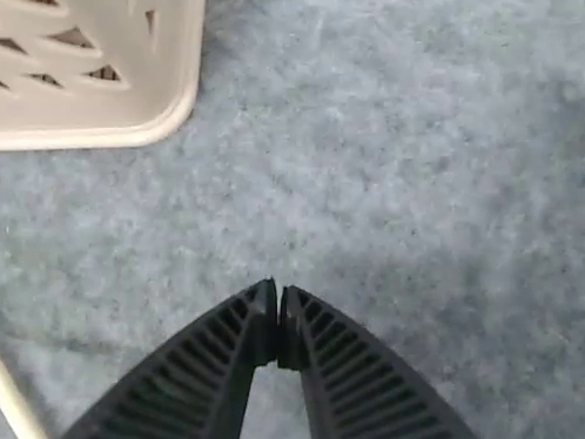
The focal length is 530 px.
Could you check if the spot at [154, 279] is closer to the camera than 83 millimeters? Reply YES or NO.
NO
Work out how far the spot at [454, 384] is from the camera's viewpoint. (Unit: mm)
138 millimeters
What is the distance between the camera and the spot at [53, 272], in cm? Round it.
17 centimeters
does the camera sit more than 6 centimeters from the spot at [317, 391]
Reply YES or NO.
YES
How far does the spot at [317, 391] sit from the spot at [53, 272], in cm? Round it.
11 centimeters
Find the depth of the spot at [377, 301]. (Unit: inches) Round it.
6 inches
